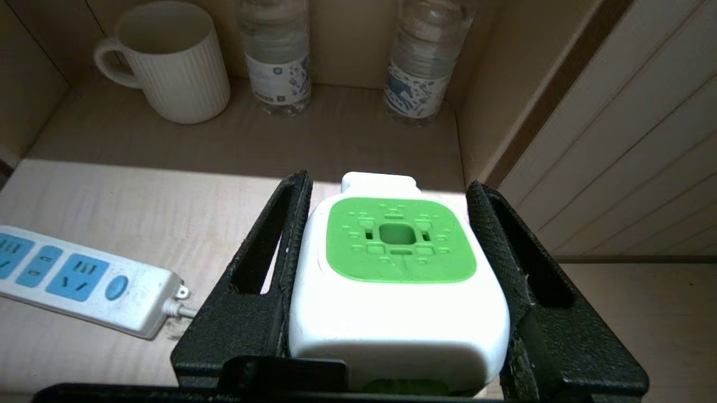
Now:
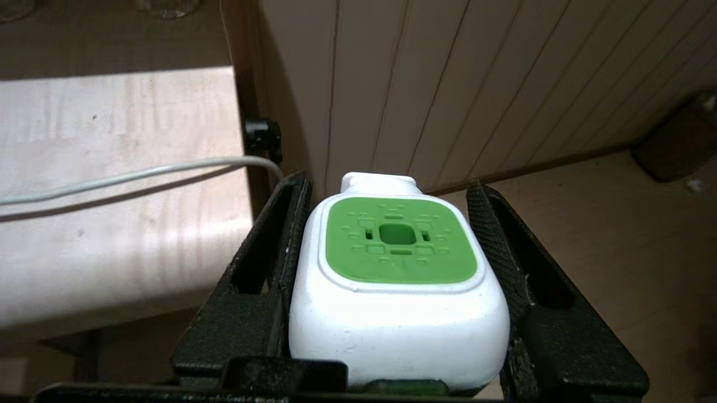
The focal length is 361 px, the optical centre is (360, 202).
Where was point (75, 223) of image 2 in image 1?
hidden
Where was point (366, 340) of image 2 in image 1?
moved
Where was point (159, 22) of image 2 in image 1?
[402, 129]
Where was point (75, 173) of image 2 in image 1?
hidden
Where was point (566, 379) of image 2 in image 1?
on the gripper
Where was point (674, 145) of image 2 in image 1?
out of view
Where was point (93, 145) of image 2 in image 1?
hidden
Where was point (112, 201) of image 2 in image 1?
hidden
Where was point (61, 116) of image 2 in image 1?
hidden
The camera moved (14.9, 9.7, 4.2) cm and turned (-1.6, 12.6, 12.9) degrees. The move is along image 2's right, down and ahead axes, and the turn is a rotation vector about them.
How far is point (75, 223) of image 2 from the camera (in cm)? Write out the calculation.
In image 1: hidden, so can't triangulate
Estimated depth ≈ 24.7 cm
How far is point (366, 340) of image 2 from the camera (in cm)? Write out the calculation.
In image 1: it moved, so can't triangulate
Estimated depth ≈ 6.9 cm
